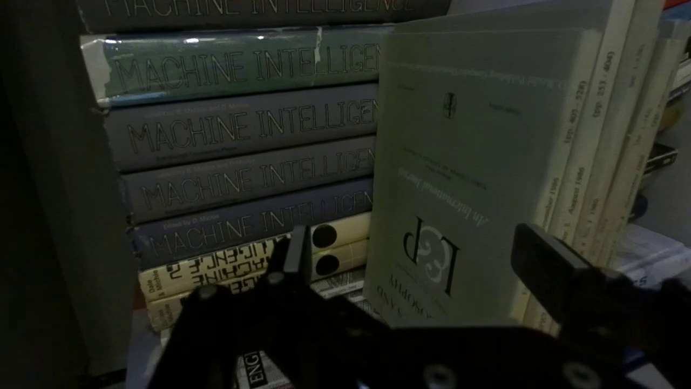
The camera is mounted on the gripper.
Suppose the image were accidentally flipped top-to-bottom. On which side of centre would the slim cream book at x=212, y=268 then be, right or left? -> left
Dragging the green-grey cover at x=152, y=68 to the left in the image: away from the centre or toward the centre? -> away from the centre
